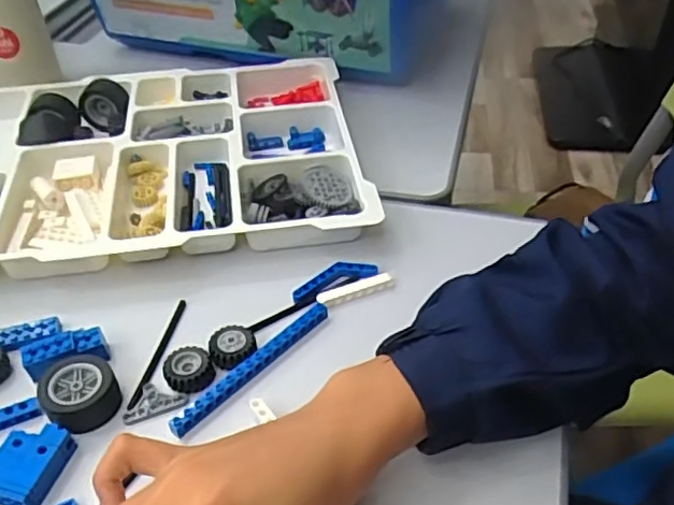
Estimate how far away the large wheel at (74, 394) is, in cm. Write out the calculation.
Edges: (36, 396), (123, 396)
Physical size ≈ 5.1 cm
Apparent size = 123 - 36 = 87 px
Focal length ≈ 650 px
Depth = focal length × physical size / apparent size = 650 × 5.1 / 87 = 38.1 cm
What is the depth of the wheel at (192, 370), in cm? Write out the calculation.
Edges: (162, 371), (216, 371)
Physical size ≈ 3.3 cm
Apparent size = 216 - 162 = 54 px
Depth = focal length × physical size / apparent size = 650 × 3.3 / 54 = 39.7 cm
